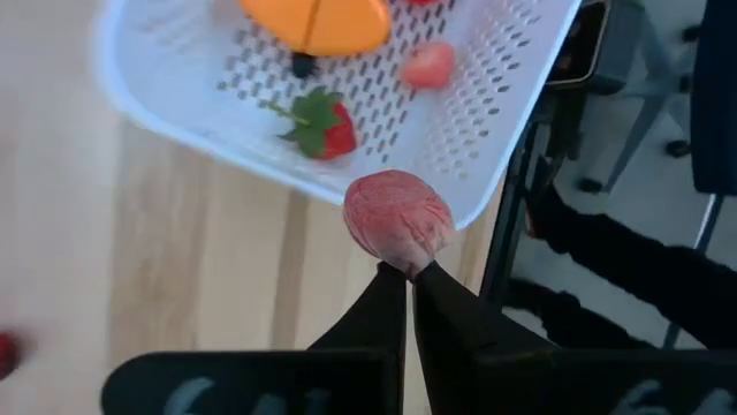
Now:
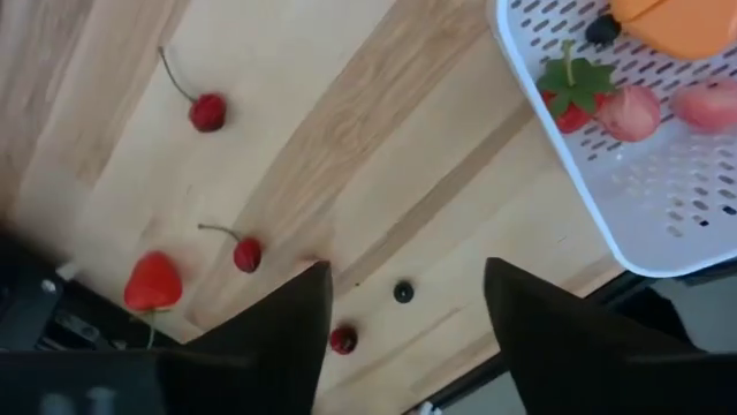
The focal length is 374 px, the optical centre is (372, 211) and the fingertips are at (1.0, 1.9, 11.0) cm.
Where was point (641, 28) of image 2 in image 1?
[321, 45]
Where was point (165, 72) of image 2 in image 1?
out of view
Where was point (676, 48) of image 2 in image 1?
[364, 43]
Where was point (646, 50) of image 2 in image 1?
[352, 56]
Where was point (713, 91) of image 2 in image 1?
[418, 57]
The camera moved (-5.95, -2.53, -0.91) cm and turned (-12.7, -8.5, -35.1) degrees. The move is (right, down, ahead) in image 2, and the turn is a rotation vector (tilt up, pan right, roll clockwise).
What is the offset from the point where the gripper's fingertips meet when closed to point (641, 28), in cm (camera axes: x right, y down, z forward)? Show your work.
Match in image 1: (321, 45)
Lens distortion: small
With the camera's turn undone = (321, 45) rotated by (12.7, 8.5, 35.1) degrees = (518, -46)
Shift in x = 518 − 641 = -123 px
Pixels from centre = 518 − 372 = 146 px
Depth = (focal length × move right − pixels from centre × move ahead) ÷ shift = (374 × (-5.95) − 146 × (-0.91)) ÷ (-123) = (-2225.3 − (-132.86)) ÷ (-123) = -2092.44 ÷ (-123) = 17.0 cm
Right of the camera ≈ 12.4 cm
Down from the camera ≈ -8.5 cm
From the fingertips = (right, down, depth) − fingertips = (12.4, -8.5, 17.0) − (1.0, 1.9, 11.0) = (11.4, -10.4, 6.0) cm
Between the fingers? no
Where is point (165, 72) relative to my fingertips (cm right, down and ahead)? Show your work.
Match in image 1: out of view, so can't triangulate
Depth ≈ 22.3 cm
Right of the camera = (x − centre x) × depth ÷ focal length = (165 − 372) × 22.3 ÷ 374 = -12.3 cm
Down from the camera = (y − centre y) × depth ÷ focal length = (72 − 211) × 22.3 ÷ 374 = -8.3 cm
From the fingertips = (right, down, depth) − fingertips = (-12.3, -8.3, 22.3) − (1.0, 1.9, 11.0) = (-13.3, -10.2, 11.3) cm
Between the fingers? no
